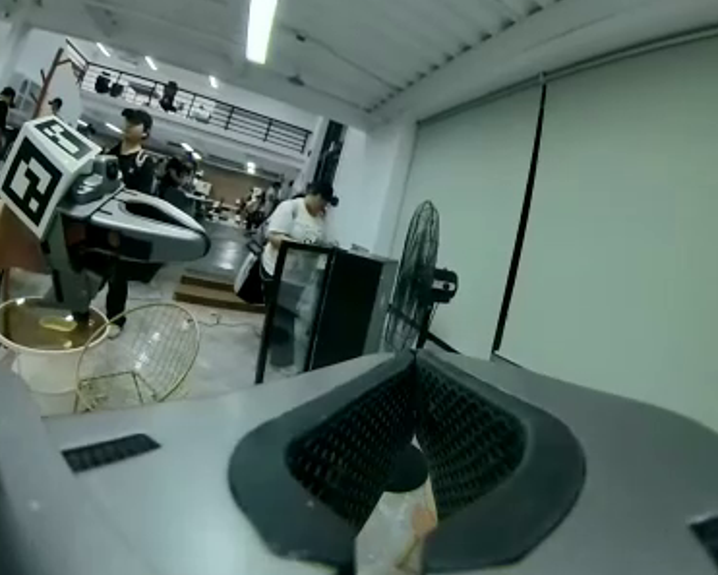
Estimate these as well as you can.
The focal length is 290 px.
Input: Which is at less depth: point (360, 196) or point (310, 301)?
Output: Point (310, 301)
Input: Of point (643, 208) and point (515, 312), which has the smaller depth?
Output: Point (643, 208)
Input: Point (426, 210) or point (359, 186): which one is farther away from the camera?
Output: Point (359, 186)
